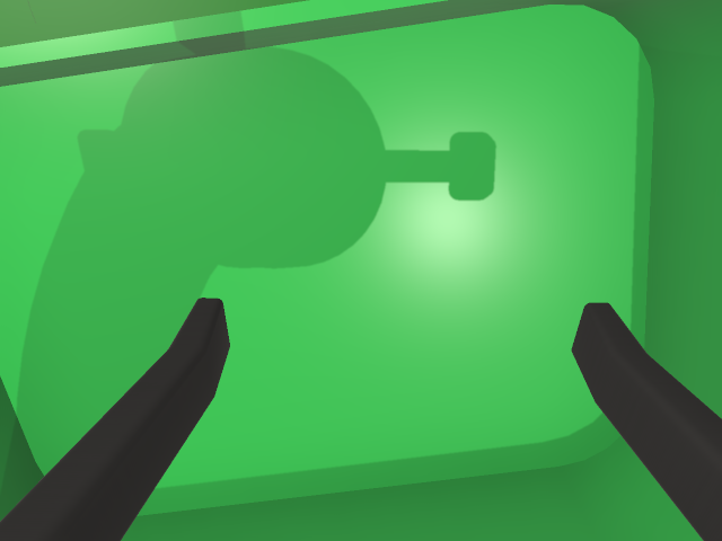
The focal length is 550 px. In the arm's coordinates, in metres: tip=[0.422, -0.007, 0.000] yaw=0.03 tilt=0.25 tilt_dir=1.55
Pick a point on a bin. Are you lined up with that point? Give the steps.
Bin: at (367, 257)
Going straight down, the gripper lands at: (384, 228)
Error right in the image ≈ -0.007 m
Error up in the image ≈ -0.012 m
Image right, in the arm's axes = (cos(yaw), sin(yaw)) = (cos(0.03), sin(0.03)) = (1.000, 0.030)
Image up, in the arm's axes = (-sin(yaw), cos(yaw)) = (-0.030, 1.000)
Move = error right · image right + error up · image up = -0.007 · (1.000, 0.030) + (-0.012) · (-0.030, 1.000) = (-0.007, -0.012) m
Goal = tip + move = (0.422, -0.007) + (-0.007, -0.012) = (0.415, -0.019) m
Length of the move = √((-0.007)² + (-0.012)²) = 0.014 m
Lined up (within 0.02 m)? 0.014 < 0.02, so yes
